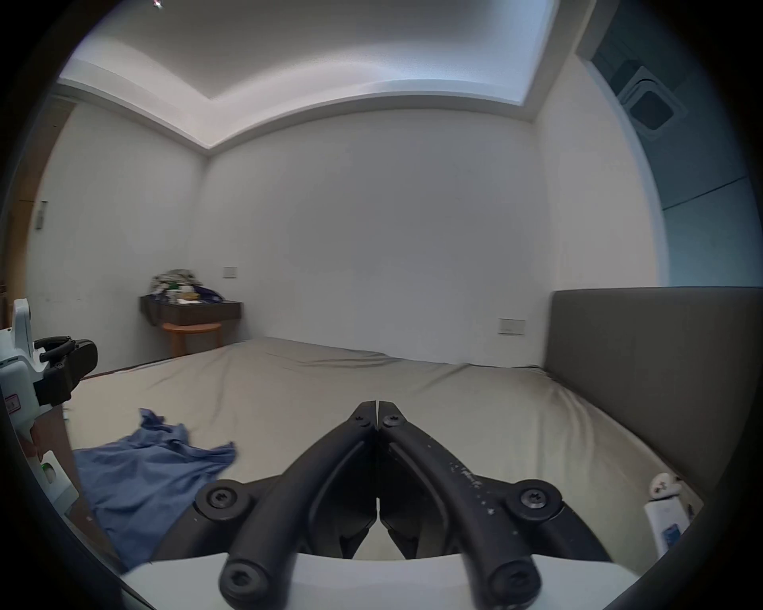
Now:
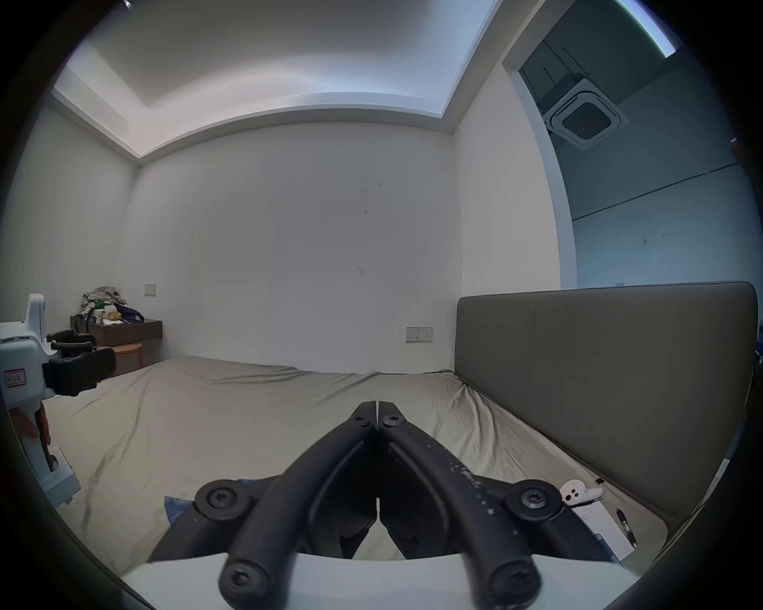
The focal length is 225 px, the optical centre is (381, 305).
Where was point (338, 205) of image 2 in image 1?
[430, 192]
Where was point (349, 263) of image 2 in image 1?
[444, 251]
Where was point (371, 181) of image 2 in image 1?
[461, 168]
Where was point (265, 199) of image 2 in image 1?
[352, 186]
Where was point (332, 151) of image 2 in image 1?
[417, 138]
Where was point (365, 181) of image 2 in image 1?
[454, 168]
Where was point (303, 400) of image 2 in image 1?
[400, 388]
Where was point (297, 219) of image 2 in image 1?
[389, 205]
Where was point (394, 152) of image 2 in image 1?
[479, 139]
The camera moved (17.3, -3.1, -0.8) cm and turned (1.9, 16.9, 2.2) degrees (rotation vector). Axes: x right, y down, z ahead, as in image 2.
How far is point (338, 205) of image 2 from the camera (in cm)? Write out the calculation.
Same point in image 1: (430, 192)
Lens distortion: too large to triangulate
Depth by eye ≈ 138.6 cm
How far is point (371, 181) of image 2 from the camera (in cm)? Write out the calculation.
Same point in image 1: (461, 168)
Lens distortion: too large to triangulate
Depth by eye ≈ 140.6 cm
